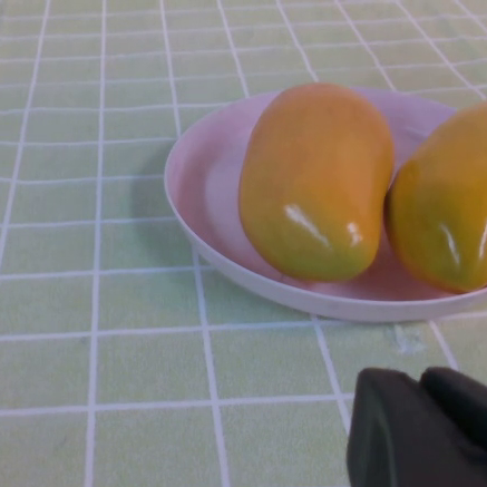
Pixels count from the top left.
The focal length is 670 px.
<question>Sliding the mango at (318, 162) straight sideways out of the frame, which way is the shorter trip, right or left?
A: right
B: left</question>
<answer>A: right</answer>
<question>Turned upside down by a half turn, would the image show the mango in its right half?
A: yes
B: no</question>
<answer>B: no</answer>
